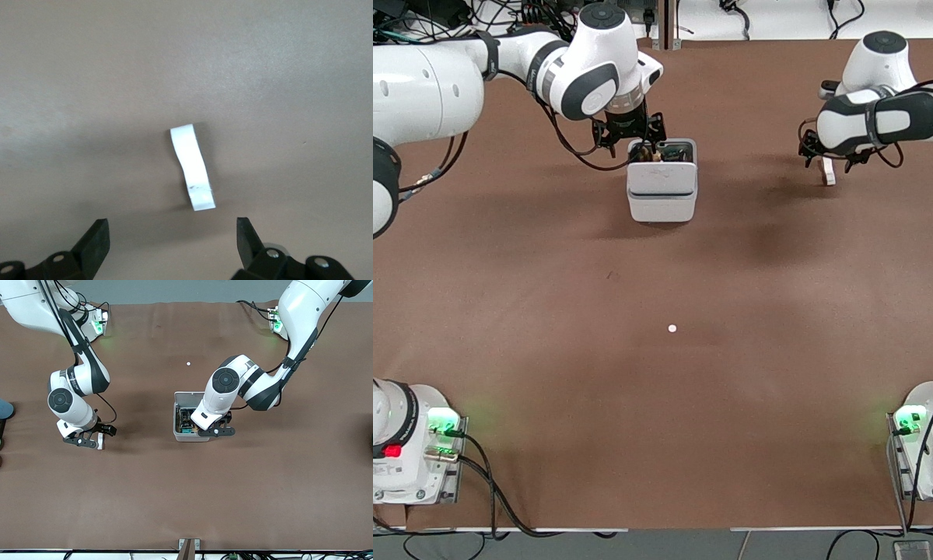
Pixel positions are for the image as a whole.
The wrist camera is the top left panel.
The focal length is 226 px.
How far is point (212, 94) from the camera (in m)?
0.185
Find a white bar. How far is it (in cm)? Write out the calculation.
Location: (192, 169)
Edge pixels: (180, 126), (205, 209)
Size in the image = √((205 - 180)² + (209 - 126)²) = 87 px
Physical size ≈ 7.2 cm
Distance = focal length × physical size / size in the image = 226 × 7.2 / 87 = 18.7 cm
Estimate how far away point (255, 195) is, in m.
0.196
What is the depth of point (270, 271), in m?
0.093
